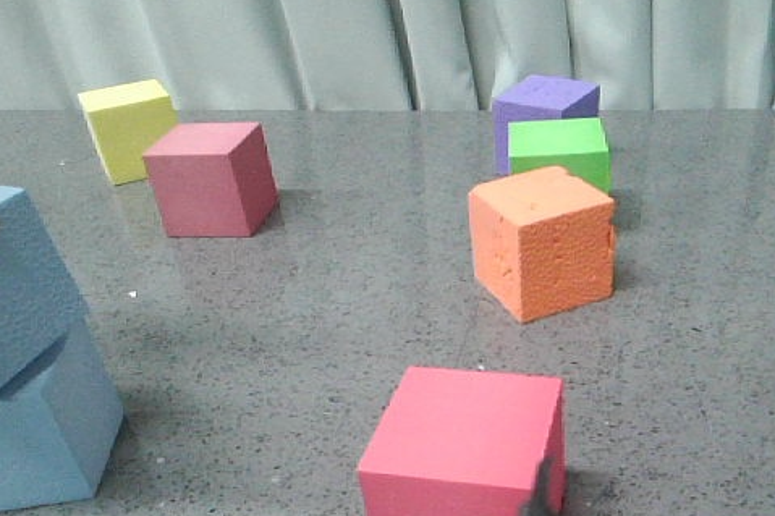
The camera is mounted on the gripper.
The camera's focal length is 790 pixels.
(1) If you swept your eyes down from the top edge of the picture, which of the red cube seen at [211, 178] or the purple block seen at [539, 97] would you come to first?
Solution: the purple block
(2) Suppose the purple block seen at [539, 97] gets towed away from the red cube seen at [211, 178]. Which side of the purple block seen at [539, 97] is at the back, left or right?
Solution: left
(3) If the arm carries something sideways from the purple block seen at [539, 97] to the red cube seen at [211, 178], which direction does it move across the picture, right or left?
Solution: left
